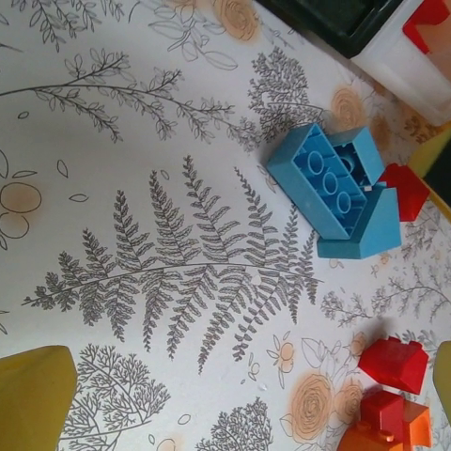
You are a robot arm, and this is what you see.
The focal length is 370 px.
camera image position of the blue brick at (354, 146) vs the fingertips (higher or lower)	higher
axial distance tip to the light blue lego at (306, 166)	12 cm
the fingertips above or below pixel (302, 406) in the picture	above
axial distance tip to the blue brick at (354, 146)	14 cm
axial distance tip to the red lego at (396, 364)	11 cm
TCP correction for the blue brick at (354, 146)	6 cm to the right, then 2 cm up
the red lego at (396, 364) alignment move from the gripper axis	10 cm to the right, then 12 cm down
